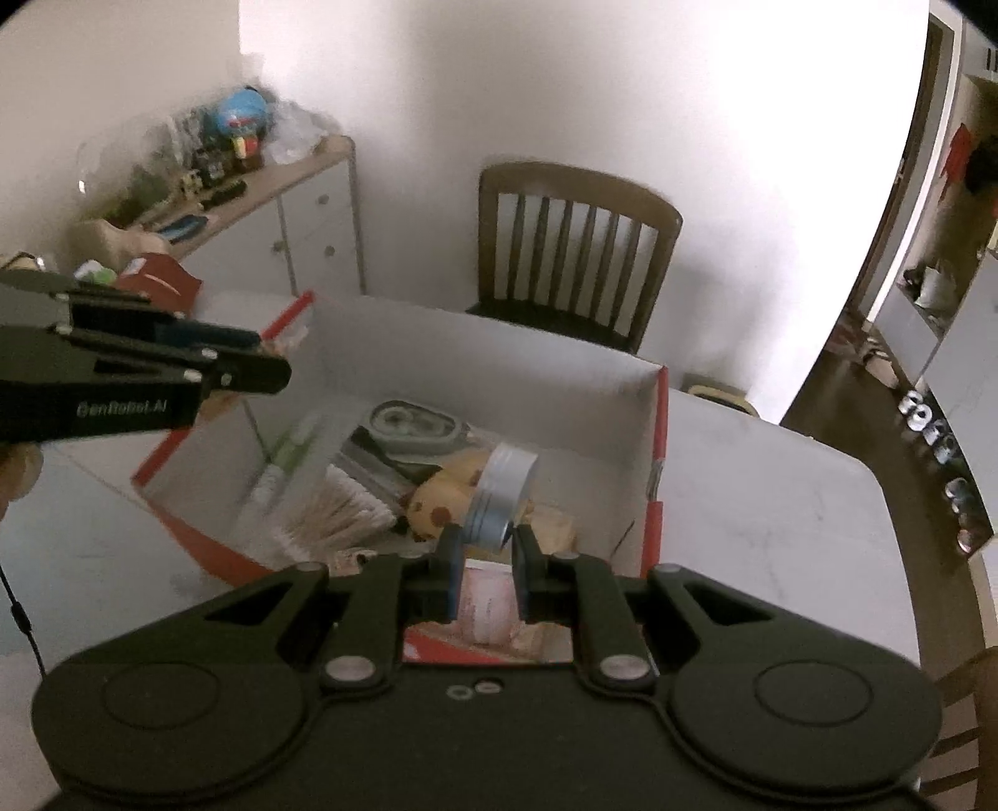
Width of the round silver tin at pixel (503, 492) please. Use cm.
1.6 cm.

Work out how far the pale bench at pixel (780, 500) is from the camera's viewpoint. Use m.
0.355 m.

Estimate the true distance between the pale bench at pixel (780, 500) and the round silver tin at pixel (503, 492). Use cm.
34.0 cm.

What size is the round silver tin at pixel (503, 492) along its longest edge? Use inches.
1.3 in.

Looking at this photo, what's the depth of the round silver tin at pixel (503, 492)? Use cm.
13.8 cm.

